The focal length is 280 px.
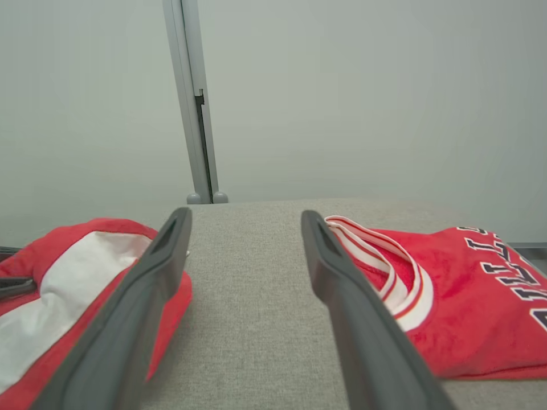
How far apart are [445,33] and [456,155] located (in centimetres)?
27.6

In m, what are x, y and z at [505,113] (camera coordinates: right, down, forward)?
(0.523, -0.208, 0.652)

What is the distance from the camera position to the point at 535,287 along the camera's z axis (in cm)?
25.8

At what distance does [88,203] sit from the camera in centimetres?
72.3

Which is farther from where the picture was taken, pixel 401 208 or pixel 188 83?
pixel 188 83

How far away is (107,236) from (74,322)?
5.9cm

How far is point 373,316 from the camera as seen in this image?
0.068 metres

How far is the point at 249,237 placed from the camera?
1.148ft

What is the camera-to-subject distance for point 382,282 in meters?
0.243

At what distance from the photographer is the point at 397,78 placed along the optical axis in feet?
2.003

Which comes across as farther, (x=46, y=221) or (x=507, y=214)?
(x=507, y=214)

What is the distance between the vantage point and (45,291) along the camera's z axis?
0.521 ft

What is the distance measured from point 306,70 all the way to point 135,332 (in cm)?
63.0

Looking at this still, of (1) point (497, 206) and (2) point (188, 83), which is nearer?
(2) point (188, 83)

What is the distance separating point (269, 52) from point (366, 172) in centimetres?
36.3

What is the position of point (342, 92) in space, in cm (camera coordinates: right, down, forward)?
(15.0, -24.7, 62.1)

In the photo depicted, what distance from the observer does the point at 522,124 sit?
2.187 ft

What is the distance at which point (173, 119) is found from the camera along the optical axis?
0.630 metres

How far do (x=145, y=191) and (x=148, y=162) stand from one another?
0.281 ft

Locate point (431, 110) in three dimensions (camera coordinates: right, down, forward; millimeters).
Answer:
(352, -213, 646)

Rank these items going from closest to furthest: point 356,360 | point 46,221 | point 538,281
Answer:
1. point 356,360
2. point 538,281
3. point 46,221

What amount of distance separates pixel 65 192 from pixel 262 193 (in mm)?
539

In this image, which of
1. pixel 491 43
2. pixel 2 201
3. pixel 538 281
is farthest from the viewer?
pixel 2 201
